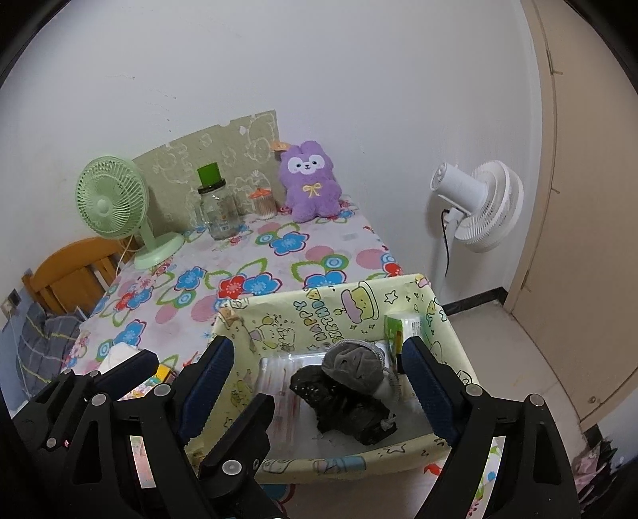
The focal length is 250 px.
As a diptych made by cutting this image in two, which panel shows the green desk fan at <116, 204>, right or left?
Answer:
Left.
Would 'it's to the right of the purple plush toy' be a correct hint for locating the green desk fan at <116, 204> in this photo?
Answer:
No.
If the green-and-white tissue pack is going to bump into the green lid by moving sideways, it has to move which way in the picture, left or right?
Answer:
Left.
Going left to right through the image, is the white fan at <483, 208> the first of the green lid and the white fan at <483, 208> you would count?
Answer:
No.
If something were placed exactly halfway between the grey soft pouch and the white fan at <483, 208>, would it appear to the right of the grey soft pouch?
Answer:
Yes.
